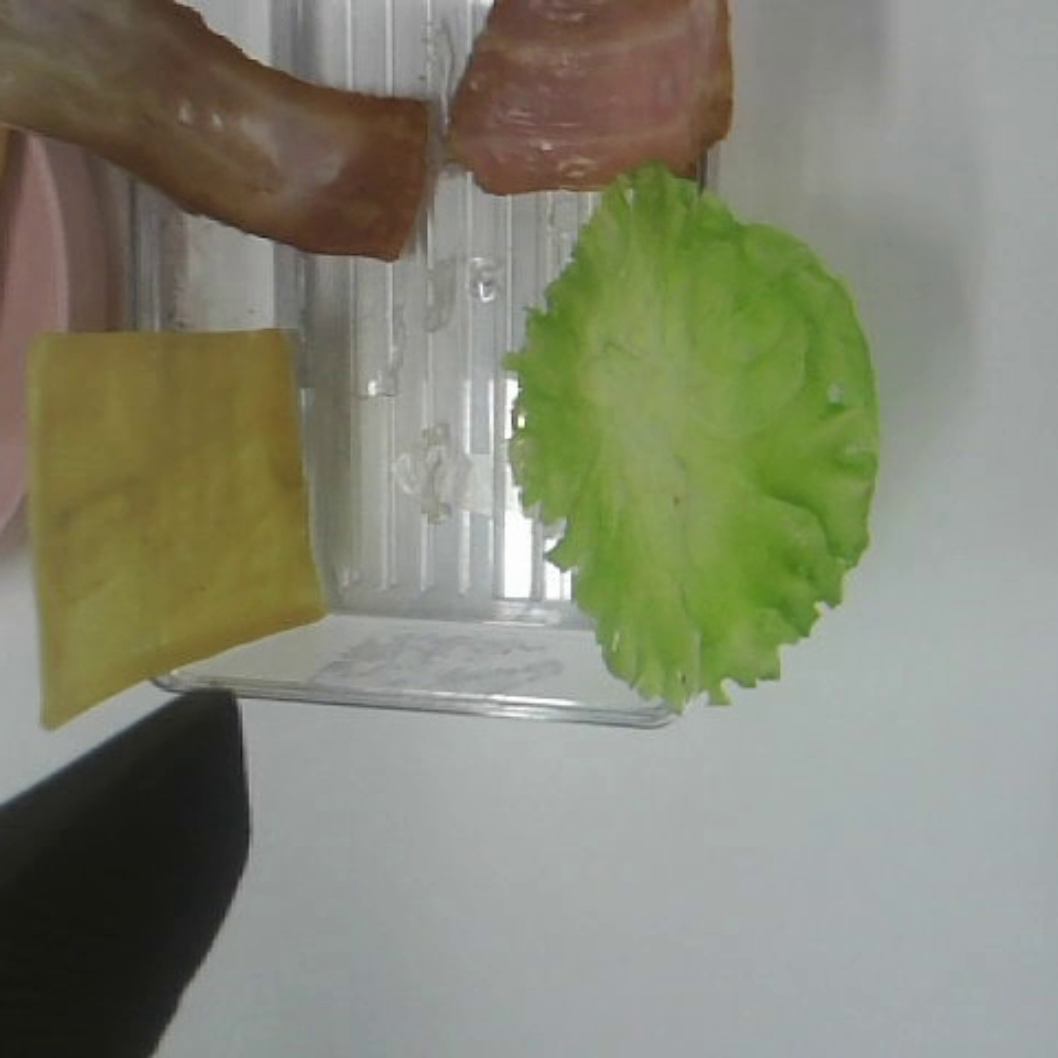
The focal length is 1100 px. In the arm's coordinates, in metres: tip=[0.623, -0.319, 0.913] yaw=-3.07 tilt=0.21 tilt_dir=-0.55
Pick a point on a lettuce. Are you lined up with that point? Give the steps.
Lettuce: pixel (702, 430)
Spot straight below the gripper: (744, 519)
Error right in the image ≈ -0.010 m
Error up in the image ≈ 0.016 m
Image right, in the arm's axes = (cos(yaw), sin(yaw)) = (cos(-3.07), sin(-3.07)) = (-0.997, -0.072)
Image up, in the arm's axes = (-sin(yaw), cos(yaw)) = (0.072, -0.997)
Move = error right × image right + error up × image up = -0.010 × (-0.997, -0.072) + 0.016 × (0.072, -0.997) = (0.011, -0.015) m
Goal = tip + move = (0.623, -0.319) + (0.011, -0.015) = (0.634, -0.334) m
Distance to move = √(0.011² + (-0.015)²) = 0.019 m
Lined up (within 0.02 m)? 0.019 < 0.02, so yes
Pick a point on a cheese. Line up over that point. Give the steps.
Cheese: pixel (164, 508)
Spot straight below the gripper: (744, 519)
Error right in the image ≈ -0.133 m
Error up in the image ≈ -0.008 m
Image right, in the arm's axes = (cos(yaw), sin(yaw)) = (cos(-3.07), sin(-3.07)) = (-0.997, -0.072)
Image up, in the arm's axes = (-sin(yaw), cos(yaw)) = (0.072, -0.997)
Move = error right × image right + error up × image up = -0.133 × (-0.997, -0.072) + (-0.008) × (0.072, -0.997) = (0.132, 0.018) m
Goal = tip + move = (0.623, -0.319) + (0.132, 0.018) = (0.755, -0.301) m
Distance to move = √(0.132² + 0.018²) = 0.133 m
Lined up before the move (within 0.02 m)? 0.133 ≥ 0.02, so no
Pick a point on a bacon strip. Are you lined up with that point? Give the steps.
Bacon strip: pixel (208, 122)
Spot straight below the gripper: (744, 519)
Error right in the image ≈ -0.133 m
Error up in the image ≈ 0.079 m
Image right, in the arm's axes = (cos(yaw), sin(yaw)) = (cos(-3.07), sin(-3.07)) = (-0.997, -0.072)
Image up, in the arm's axes = (-sin(yaw), cos(yaw)) = (0.072, -0.997)
Move = error right × image right + error up × image up = -0.133 × (-0.997, -0.072) + 0.079 × (0.072, -0.997) = (0.138, -0.069) m
Goal = tip + move = (0.623, -0.319) + (0.138, -0.069) = (0.761, -0.388) m
Distance to move = √(0.138² + (-0.069)²) = 0.154 m
Lined up (within 0.02 m)? 0.154 ≥ 0.02, so no
